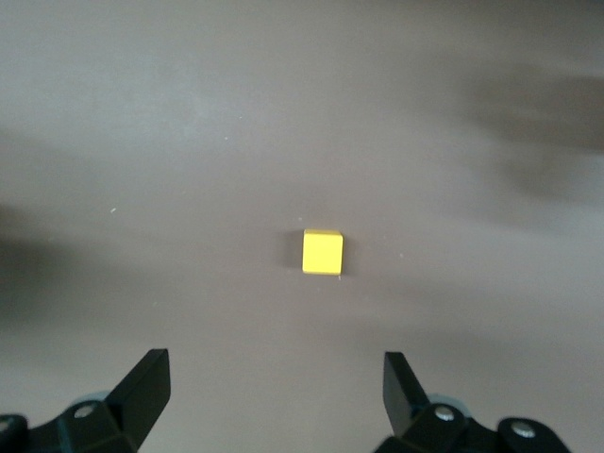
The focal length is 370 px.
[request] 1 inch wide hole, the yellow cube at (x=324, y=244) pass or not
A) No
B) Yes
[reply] A
